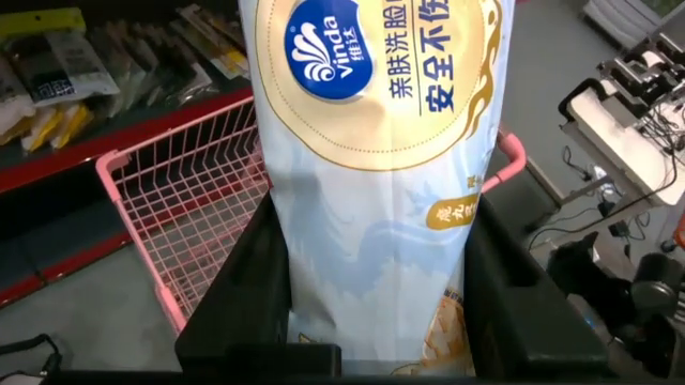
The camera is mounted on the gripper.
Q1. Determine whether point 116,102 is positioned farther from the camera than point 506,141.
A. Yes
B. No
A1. A

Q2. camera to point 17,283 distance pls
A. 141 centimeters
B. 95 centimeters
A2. B

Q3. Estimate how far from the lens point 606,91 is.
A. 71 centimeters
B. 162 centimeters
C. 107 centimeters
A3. C

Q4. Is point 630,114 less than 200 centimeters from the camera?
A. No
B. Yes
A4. B

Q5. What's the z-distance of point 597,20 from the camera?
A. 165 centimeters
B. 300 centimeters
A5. B

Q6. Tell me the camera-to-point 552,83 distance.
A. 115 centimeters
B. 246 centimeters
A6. B

